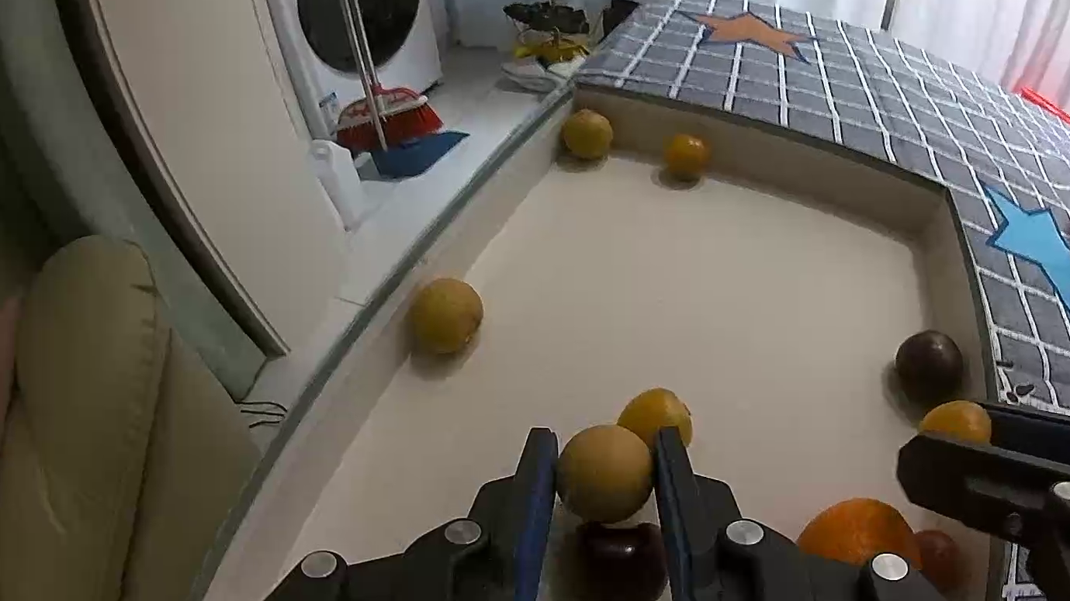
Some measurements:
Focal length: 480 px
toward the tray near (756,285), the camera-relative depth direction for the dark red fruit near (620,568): farther
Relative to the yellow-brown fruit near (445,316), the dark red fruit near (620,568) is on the right in the image.
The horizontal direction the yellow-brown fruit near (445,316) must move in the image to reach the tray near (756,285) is right.
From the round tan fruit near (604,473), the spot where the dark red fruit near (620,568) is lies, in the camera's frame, 0.4 cm right, 2.6 cm down and 0.3 cm forward.
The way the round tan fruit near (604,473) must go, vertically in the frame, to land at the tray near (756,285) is up.
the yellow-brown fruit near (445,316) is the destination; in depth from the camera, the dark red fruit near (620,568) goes farther
